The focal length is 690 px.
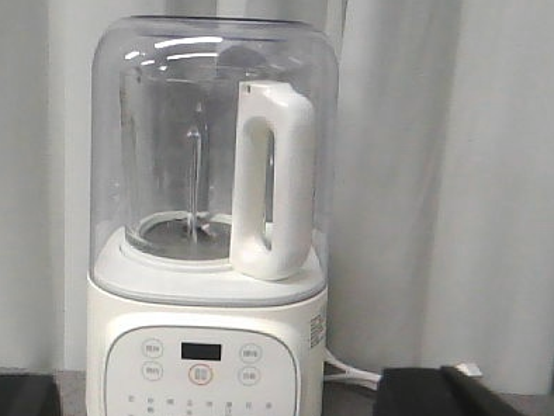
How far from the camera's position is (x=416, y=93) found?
0.675 metres

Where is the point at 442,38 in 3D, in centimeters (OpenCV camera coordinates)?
(15.2, -15.7, 67.2)

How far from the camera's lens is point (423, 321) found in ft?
2.410

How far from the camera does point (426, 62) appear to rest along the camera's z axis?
2.201 feet

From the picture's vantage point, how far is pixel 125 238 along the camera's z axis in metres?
0.596

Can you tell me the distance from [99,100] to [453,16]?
34.1 centimetres

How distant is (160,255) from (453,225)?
310 mm

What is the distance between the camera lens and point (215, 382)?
0.519 m

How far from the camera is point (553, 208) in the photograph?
69.3cm

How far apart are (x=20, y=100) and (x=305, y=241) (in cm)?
32.7

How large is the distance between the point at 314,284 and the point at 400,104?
8.57 inches

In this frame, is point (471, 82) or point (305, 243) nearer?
point (305, 243)

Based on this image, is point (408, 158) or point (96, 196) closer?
point (96, 196)

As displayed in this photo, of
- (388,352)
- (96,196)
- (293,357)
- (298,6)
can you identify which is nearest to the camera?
(293,357)

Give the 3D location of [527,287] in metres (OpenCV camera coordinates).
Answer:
(0.247, 0.079, 0.714)

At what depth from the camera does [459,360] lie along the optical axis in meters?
0.737

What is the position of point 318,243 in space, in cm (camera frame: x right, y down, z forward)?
(3.3, 2.9, 56.1)

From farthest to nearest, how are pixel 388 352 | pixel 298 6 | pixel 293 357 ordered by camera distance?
pixel 388 352 → pixel 298 6 → pixel 293 357

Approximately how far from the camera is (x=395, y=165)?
26.95 inches

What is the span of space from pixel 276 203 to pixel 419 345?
11.81 inches

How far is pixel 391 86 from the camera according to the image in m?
0.663

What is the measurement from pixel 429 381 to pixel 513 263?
2.106ft

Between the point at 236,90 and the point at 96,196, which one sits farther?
the point at 96,196
